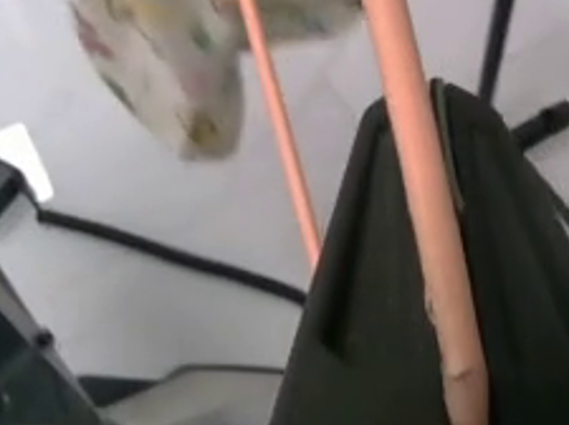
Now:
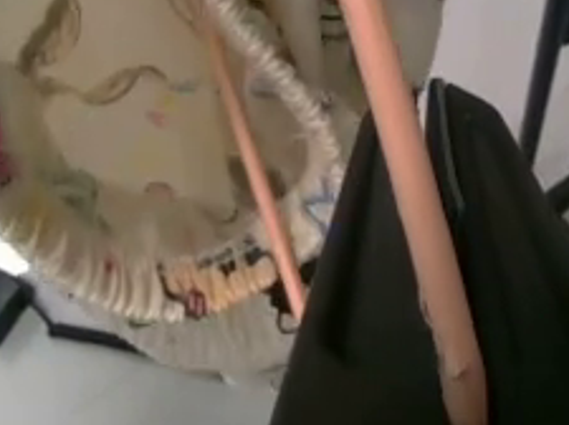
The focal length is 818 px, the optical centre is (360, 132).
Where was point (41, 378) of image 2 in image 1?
[30, 256]
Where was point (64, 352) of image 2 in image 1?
[50, 236]
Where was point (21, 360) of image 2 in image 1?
[12, 238]
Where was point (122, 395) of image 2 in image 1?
[100, 278]
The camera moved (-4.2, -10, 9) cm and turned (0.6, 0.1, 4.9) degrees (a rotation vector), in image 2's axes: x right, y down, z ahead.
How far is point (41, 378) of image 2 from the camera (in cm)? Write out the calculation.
In image 1: (30, 256)
Lens distortion: small
Corrected for the turn = (30, 256) rotated by (-0.6, -0.1, -4.9) degrees = (40, 293)
Parallax in y = 293 - 378 = -85 px
Pixels from centre = 293 - 132 = 161 px
Depth = (focal length * move down - pixels from centre * move ahead) / parallax = (818 * (-10) - 161 * 9) / (-85) = (-8180 - 1449) / (-85) = -9629 / (-85) = 113.3 cm
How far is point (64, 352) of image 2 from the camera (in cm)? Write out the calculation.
In image 1: (50, 236)
Lens distortion: small
Corrected for the turn = (50, 236) rotated by (-0.6, -0.1, -4.9) degrees = (58, 271)
Parallax in y = 271 - 352 = -81 px
Pixels from centre = 271 - 132 = 139 px
Depth = (focal length * move down - pixels from centre * move ahead) / parallax = (818 * (-10) - 139 * 9) / (-81) = (-8180 - 1251) / (-81) = -9431 / (-81) = 116.4 cm
